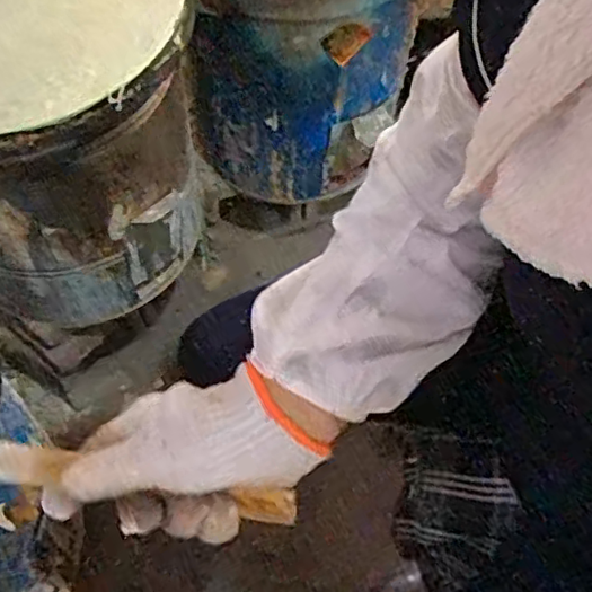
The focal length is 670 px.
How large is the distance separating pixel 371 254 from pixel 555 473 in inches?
11.66

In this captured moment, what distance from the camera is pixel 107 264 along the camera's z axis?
84.1cm

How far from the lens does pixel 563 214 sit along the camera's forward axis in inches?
9.20

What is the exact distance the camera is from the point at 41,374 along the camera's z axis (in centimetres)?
110.4

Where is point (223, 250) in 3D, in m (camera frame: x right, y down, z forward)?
(-0.149, -0.093, 1.320)

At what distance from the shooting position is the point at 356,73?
0.977 metres

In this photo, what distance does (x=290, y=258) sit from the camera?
4.554 feet

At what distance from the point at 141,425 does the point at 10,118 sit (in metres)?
0.364

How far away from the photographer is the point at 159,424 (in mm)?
372

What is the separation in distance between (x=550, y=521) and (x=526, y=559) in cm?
3.5

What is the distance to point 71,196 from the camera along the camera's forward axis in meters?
0.714

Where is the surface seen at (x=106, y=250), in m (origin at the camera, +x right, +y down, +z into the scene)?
(-0.240, -0.058, 0.815)

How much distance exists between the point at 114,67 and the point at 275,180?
519mm

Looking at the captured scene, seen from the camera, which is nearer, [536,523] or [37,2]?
[536,523]

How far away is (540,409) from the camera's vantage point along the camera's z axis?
23.67 inches

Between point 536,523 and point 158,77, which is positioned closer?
point 536,523

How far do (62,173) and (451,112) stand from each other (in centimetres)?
44.9

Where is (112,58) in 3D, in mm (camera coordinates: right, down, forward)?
(-188, -243, 648)

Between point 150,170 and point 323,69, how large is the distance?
319mm

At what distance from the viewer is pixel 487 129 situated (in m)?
0.265
